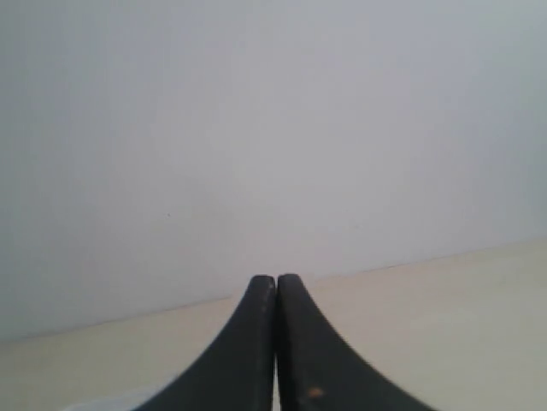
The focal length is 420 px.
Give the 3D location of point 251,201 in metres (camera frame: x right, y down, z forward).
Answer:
(-0.033, 0.020, 0.677)

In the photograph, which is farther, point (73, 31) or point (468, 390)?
point (73, 31)

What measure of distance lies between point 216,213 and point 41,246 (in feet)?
0.970

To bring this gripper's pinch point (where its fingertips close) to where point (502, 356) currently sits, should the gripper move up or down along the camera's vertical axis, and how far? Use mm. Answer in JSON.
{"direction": "down", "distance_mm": 148}

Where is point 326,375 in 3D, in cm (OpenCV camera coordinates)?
(0.9, 3.1, 7.0)

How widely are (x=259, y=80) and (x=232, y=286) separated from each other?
346mm

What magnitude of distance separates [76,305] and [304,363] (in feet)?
2.497

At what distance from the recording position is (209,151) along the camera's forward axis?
65.2cm

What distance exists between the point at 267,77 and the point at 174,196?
0.779 feet

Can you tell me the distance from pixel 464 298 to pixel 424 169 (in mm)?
198

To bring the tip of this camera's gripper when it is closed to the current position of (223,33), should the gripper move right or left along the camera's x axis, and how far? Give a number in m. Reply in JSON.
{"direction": "left", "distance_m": 0.071}

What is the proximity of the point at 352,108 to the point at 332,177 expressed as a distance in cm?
11.1

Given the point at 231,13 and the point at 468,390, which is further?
the point at 231,13

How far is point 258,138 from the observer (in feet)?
2.119

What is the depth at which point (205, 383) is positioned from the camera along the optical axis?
0.068 meters

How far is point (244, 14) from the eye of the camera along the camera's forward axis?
59.3cm

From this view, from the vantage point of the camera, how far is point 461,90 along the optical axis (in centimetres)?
62.6

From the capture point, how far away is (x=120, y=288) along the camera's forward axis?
0.724 metres

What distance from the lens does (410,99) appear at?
629mm

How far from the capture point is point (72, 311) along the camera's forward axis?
735 millimetres

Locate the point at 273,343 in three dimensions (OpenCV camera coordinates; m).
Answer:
(0.000, 0.034, 0.094)

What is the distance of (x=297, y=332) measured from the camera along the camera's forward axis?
0.085m

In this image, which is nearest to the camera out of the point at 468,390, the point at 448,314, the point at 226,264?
the point at 468,390

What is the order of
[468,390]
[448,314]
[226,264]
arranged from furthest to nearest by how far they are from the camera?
[226,264] > [448,314] > [468,390]

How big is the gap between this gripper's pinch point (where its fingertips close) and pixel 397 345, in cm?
45.0

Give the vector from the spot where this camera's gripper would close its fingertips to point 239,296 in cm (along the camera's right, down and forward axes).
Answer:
(-5.7, 15.1, 60.6)
